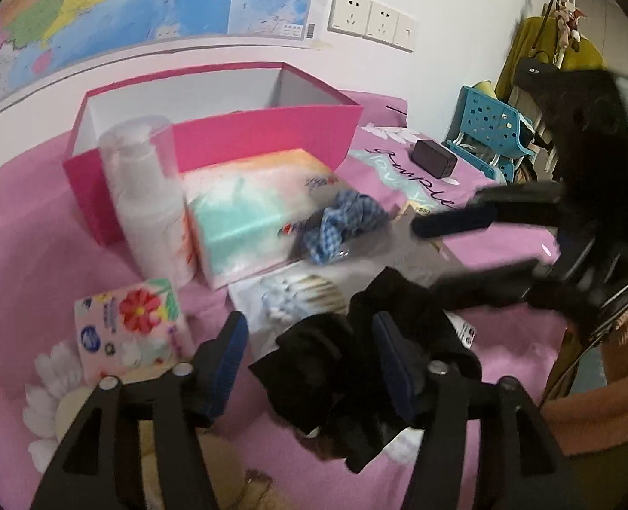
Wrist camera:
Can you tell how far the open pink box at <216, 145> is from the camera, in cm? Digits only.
17.6
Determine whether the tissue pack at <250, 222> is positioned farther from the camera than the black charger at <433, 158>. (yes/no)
no
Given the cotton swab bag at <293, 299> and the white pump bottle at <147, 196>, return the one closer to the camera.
white pump bottle
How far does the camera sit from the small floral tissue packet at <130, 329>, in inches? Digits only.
4.4
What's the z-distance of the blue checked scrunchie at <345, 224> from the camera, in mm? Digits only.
170
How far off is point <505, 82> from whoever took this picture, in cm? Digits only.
73.4
